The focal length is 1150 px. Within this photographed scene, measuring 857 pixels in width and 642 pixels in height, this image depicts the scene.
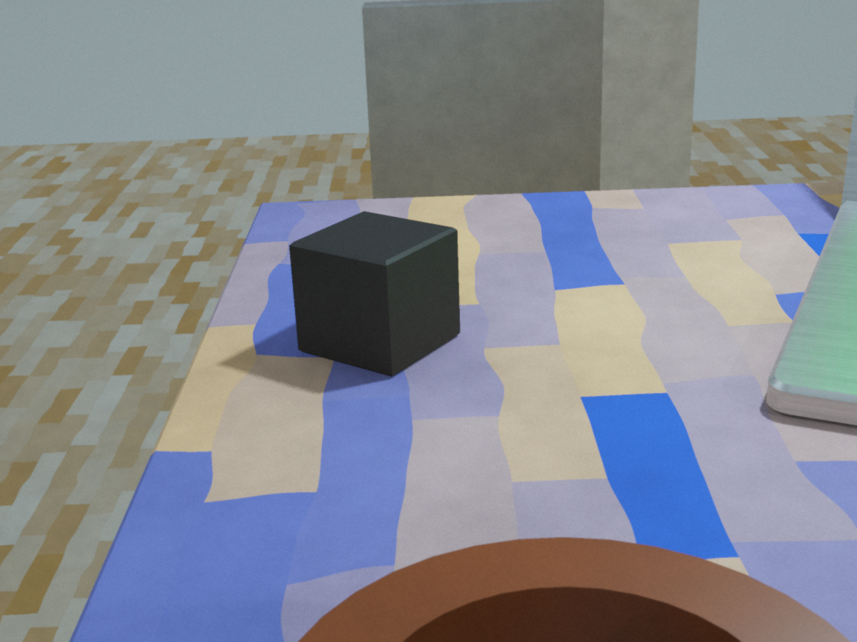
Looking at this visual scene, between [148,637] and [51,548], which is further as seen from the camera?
[51,548]

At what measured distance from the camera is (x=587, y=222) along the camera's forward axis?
23.48 inches

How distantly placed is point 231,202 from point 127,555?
11.882 ft

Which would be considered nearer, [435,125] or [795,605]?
[795,605]

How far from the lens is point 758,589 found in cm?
22.7

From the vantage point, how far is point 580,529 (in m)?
0.335

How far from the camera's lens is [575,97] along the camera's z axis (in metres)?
2.256

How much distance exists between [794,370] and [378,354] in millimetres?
150

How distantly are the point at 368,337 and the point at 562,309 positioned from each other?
0.099m

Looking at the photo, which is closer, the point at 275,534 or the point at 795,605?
the point at 795,605

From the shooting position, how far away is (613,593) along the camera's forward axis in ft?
0.752

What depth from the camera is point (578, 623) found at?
23.4 cm

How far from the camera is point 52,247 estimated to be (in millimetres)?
3506

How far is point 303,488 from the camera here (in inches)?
14.23

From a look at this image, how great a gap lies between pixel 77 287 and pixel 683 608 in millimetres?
3136

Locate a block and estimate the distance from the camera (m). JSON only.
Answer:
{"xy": [376, 291], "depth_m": 0.422}

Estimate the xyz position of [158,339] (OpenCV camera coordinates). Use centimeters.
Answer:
(-66.4, 4.7, 282.3)

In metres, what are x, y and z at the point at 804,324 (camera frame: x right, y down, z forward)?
(0.143, 0.001, 0.436)
